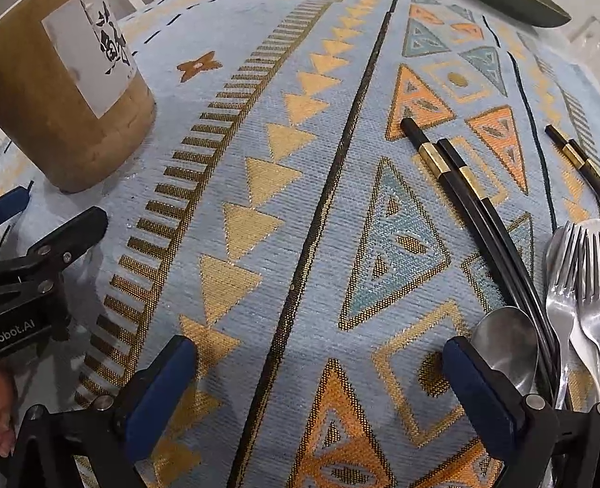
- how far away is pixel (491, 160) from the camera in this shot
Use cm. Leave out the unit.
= 13.8
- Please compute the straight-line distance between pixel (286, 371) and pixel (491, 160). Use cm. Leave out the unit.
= 15.7
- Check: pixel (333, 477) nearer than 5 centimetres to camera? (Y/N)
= N
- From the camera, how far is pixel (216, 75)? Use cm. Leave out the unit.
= 17.7
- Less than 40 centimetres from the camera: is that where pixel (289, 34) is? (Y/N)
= Y
